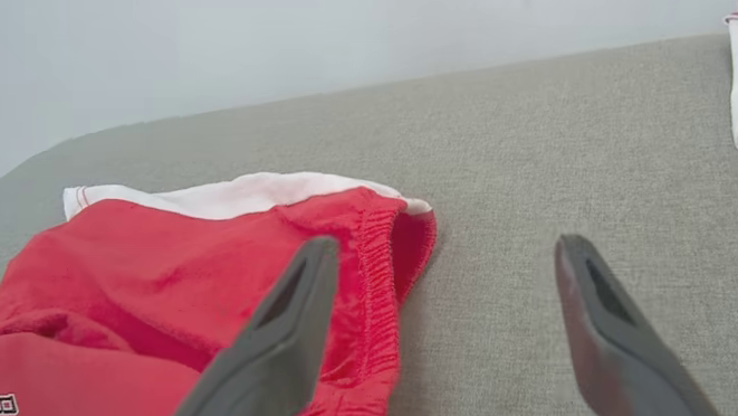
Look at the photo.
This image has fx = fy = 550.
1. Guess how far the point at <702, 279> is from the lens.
About 0.199 m from the camera.
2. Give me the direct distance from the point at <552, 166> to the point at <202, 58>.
It comes to 0.542 m.
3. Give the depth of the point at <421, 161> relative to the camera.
Approximately 0.330 m.
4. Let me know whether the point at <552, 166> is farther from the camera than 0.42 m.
No.
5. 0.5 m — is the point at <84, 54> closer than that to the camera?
No.
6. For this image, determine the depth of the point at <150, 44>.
Maybe 0.719 m.
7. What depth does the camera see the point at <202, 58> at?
Approximately 0.706 m.
